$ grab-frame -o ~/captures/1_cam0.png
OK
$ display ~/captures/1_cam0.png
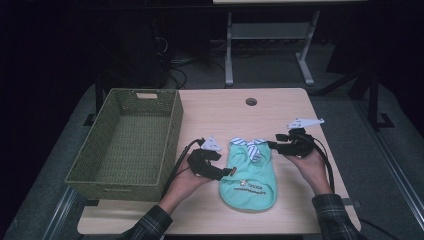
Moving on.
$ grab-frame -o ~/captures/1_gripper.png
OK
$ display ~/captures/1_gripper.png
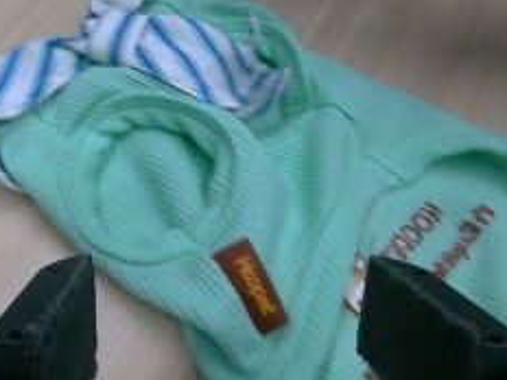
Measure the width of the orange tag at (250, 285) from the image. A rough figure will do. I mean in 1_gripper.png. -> ~11 mm
